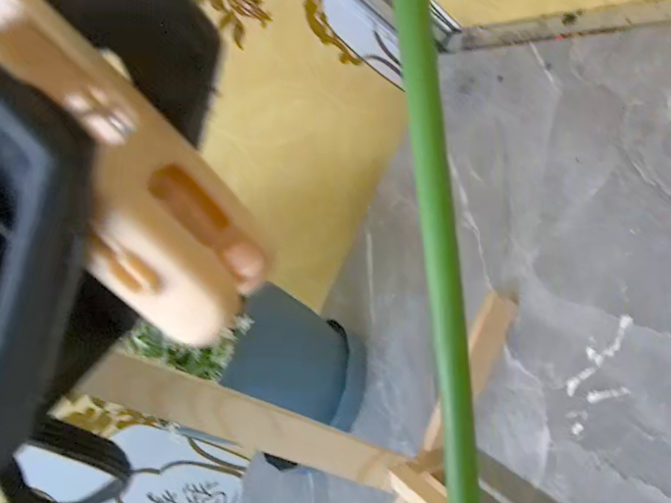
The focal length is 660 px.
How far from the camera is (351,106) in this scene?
2.493 ft

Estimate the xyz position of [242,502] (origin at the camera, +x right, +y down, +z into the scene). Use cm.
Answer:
(-8.1, 22.4, 66.4)

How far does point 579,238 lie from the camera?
1.477 feet

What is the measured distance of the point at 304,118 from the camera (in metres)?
0.74

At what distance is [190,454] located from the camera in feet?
2.43

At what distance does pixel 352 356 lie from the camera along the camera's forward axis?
595 millimetres

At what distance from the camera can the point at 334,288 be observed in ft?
2.29

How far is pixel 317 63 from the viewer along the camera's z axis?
2.407 ft

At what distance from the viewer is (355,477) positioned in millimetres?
436

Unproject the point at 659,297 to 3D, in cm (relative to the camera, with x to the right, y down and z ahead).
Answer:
(19.9, 2.6, 37.7)

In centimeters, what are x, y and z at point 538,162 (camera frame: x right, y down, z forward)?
(16.7, -6.8, 51.8)

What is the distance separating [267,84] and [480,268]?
0.32 meters

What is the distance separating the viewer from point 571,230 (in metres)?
0.46

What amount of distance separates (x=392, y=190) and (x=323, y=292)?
15.2 cm
